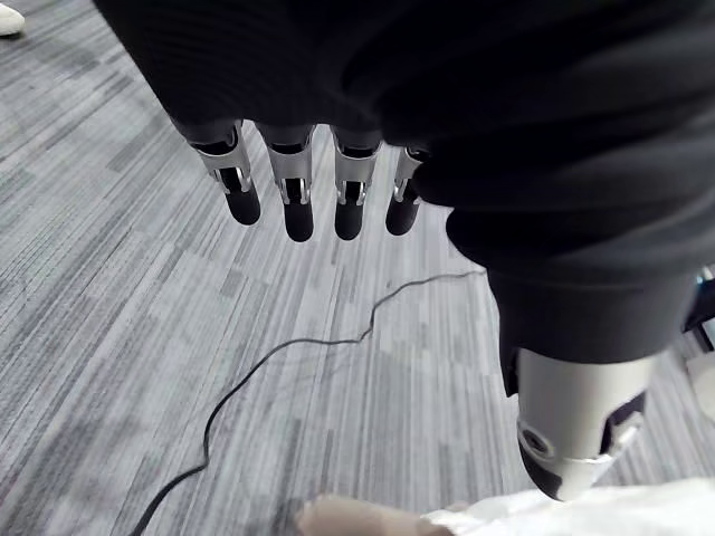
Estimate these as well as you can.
From where this photo was taken, how far away is the spot at 149,300? A rough figure will do.
Answer: 25 inches
Check whether the distance from the camera to the spot at 175,171 is below 20 inches.
Answer: no
Note to self: check how much farther the spot at 117,240 is from the camera than the spot at 552,360. A rough figure will do.
Answer: 24 inches
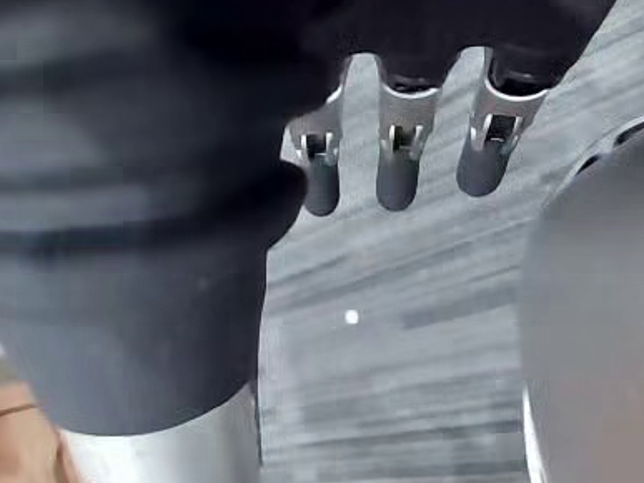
From where this photo was taken, how far away is the spot at 370,377? A rough figure will do.
Answer: 28 inches
Check whether the distance from the camera to the spot at 47,49 is below 3 inches.
Answer: yes
Note to self: check how much farther the spot at 341,355 is from the camera than the spot at 172,190. A rough figure will do.
Answer: 27 inches
